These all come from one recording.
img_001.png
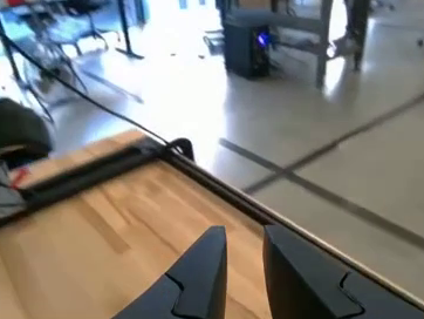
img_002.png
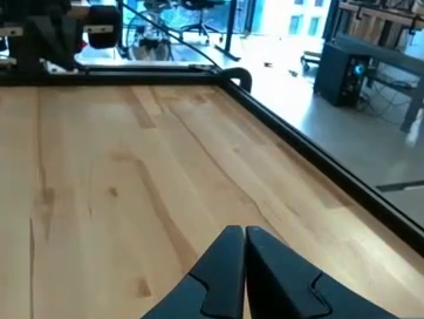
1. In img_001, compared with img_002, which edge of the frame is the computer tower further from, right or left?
right
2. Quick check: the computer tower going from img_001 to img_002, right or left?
right
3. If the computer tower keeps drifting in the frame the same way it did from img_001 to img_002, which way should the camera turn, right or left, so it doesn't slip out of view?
right
